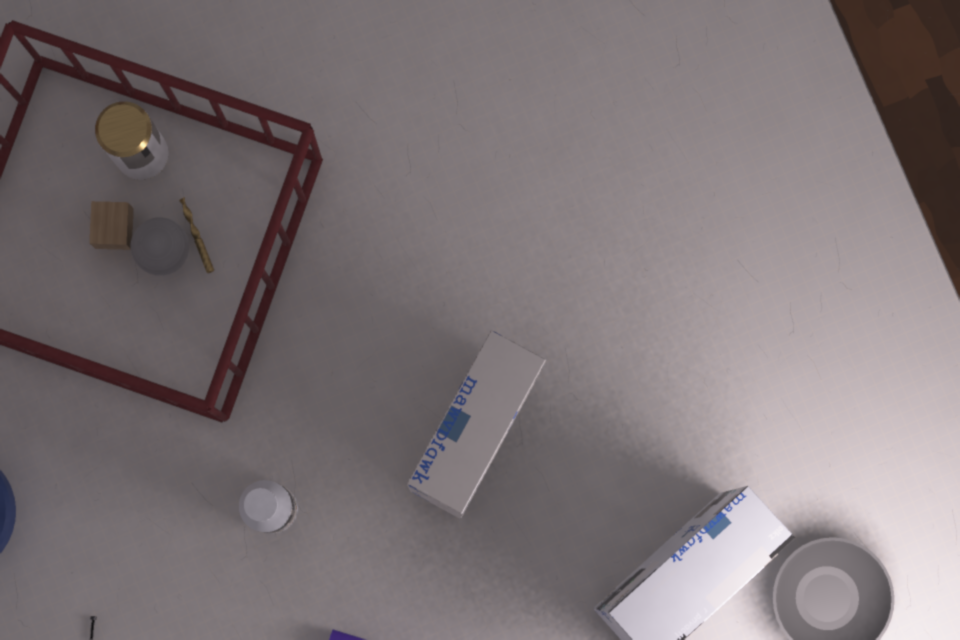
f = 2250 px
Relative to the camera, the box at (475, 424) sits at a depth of 2.0 m.
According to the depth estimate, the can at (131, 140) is 2.1 m from the camera.
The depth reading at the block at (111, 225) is 2.2 m.
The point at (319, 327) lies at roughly 2.2 m from the camera.
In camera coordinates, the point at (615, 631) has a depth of 2.1 m.
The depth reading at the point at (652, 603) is 2.0 m.
